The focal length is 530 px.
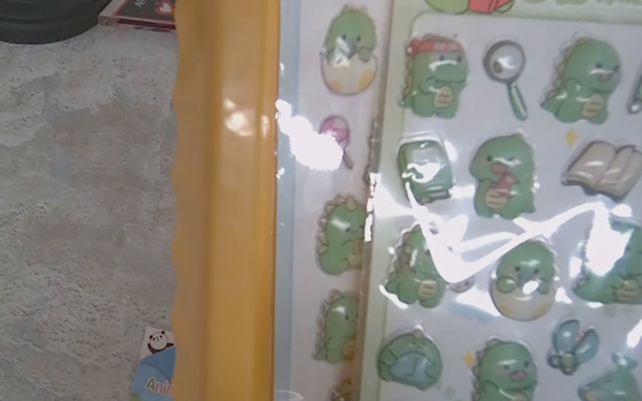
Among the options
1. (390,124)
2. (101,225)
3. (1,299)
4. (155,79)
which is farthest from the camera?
(155,79)

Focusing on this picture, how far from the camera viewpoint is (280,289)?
0.427 feet

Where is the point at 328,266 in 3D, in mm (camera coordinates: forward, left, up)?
(134, -1, -16)

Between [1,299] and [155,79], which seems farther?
[155,79]

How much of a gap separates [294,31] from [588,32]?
67 mm

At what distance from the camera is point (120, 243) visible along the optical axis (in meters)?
0.246

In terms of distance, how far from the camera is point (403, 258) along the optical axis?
137 mm

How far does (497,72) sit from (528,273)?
0.046 m

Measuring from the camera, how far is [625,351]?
0.145 metres

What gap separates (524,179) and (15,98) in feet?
0.827

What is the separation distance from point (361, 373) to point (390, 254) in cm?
3.0

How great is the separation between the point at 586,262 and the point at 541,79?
43 millimetres

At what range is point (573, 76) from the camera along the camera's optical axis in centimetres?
13.4

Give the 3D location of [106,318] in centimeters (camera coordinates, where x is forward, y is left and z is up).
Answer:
(22.7, 9.8, -5.1)

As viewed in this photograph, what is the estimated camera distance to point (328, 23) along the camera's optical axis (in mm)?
125

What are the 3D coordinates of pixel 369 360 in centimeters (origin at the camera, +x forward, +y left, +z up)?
(14.0, -1.1, -3.9)

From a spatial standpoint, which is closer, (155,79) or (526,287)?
(526,287)

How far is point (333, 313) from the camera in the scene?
0.137 metres

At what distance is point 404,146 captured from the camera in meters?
0.133

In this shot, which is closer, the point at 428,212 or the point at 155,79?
the point at 428,212

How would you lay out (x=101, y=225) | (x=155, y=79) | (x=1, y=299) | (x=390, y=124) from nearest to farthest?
1. (x=390, y=124)
2. (x=1, y=299)
3. (x=101, y=225)
4. (x=155, y=79)

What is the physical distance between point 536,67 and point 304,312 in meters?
0.076

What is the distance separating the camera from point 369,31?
0.419 ft
